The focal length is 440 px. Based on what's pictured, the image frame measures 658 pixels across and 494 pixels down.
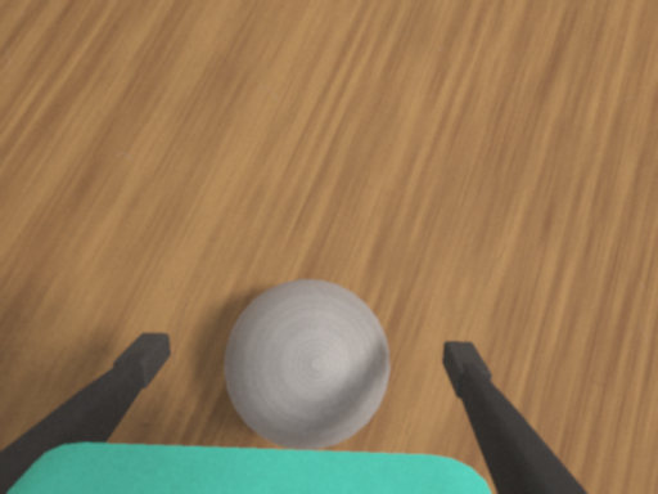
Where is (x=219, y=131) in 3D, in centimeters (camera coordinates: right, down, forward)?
(-5.8, -6.1, 23.2)

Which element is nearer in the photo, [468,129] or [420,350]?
[420,350]

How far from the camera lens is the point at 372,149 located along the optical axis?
0.24 meters

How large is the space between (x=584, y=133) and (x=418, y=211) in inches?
4.67

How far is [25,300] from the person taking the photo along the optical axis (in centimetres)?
20.2

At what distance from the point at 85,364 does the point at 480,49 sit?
27.4cm

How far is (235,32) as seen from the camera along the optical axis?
247 millimetres

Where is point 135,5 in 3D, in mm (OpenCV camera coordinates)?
(-106, -132, 242)

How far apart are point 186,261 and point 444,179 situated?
0.471ft

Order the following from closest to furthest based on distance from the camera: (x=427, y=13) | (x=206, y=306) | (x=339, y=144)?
(x=206, y=306) → (x=339, y=144) → (x=427, y=13)

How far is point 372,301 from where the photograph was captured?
0.22 m

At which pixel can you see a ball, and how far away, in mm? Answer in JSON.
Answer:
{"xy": [306, 364], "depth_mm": 148}

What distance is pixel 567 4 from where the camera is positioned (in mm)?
284

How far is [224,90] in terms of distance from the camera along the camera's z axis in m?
0.24

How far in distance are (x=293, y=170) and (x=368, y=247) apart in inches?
2.23

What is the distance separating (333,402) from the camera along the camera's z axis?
0.491 ft

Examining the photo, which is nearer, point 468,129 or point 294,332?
point 294,332

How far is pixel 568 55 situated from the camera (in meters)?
0.28
